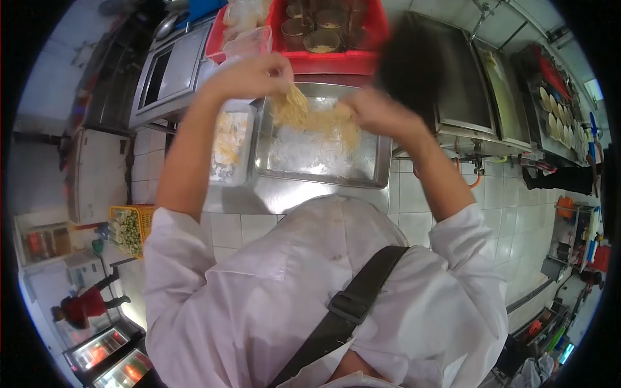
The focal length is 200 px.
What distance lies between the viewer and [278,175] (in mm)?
568

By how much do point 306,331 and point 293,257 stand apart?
0.090m

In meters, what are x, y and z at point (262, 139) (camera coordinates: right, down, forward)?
(-0.146, -0.159, 0.555)

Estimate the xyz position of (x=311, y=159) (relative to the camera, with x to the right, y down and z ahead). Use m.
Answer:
(-0.003, -0.096, 0.561)

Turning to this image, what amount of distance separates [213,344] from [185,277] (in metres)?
0.099

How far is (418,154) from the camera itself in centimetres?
26.4

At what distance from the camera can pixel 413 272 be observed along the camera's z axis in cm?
19.3

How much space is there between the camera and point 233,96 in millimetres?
231

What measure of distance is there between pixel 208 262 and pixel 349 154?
17.79 inches

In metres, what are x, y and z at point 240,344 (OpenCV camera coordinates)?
(-0.065, 0.137, 0.133)

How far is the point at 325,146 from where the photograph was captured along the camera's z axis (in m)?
0.557

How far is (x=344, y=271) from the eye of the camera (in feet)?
0.681

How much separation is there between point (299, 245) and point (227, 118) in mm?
505

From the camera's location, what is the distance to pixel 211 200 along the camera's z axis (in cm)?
57.6

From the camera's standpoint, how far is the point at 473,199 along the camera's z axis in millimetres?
263

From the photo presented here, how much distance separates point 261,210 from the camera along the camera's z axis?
0.567 metres
